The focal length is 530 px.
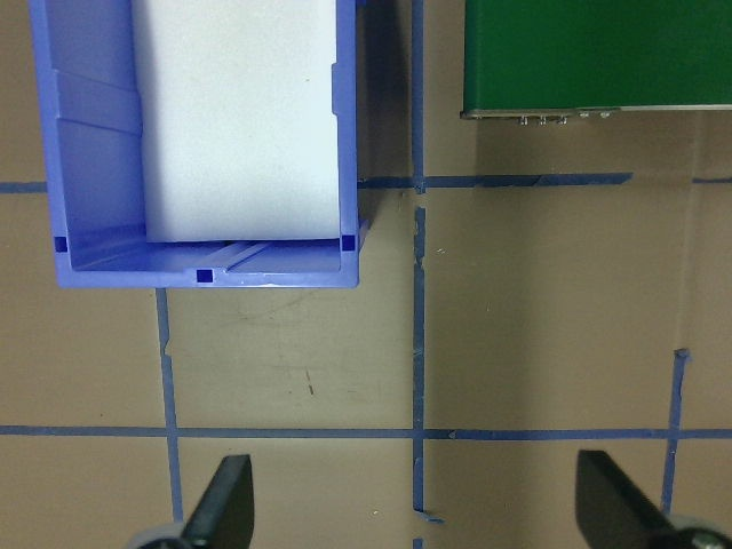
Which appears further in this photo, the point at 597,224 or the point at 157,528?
the point at 157,528

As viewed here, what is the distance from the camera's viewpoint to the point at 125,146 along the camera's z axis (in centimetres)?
41.2

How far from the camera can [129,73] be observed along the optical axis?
418mm

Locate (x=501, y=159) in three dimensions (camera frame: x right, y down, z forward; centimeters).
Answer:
(11.3, -10.0, 45.7)

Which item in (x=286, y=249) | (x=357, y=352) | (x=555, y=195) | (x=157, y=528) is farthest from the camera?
(x=157, y=528)

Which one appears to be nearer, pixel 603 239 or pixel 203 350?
pixel 603 239

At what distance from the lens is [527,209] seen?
1.522ft

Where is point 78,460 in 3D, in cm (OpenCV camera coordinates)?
(-29.4, 18.7, 53.2)

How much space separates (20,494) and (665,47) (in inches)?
27.90

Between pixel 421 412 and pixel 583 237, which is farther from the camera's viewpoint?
pixel 421 412

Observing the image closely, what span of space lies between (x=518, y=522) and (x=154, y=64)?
52.8 centimetres

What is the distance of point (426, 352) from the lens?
0.492 metres

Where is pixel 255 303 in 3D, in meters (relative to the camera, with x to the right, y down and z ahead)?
(-0.107, 0.027, 0.493)

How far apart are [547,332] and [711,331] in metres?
0.146

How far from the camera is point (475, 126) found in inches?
17.87

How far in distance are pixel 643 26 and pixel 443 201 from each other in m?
0.194

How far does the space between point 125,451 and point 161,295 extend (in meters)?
0.167

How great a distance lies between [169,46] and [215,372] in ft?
0.948

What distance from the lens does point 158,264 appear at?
14.59 inches

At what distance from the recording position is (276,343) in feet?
1.636

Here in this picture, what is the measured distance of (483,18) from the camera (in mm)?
374

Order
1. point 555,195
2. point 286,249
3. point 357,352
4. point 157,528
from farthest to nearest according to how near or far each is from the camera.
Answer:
point 157,528 → point 357,352 → point 555,195 → point 286,249

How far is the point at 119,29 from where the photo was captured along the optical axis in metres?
0.404
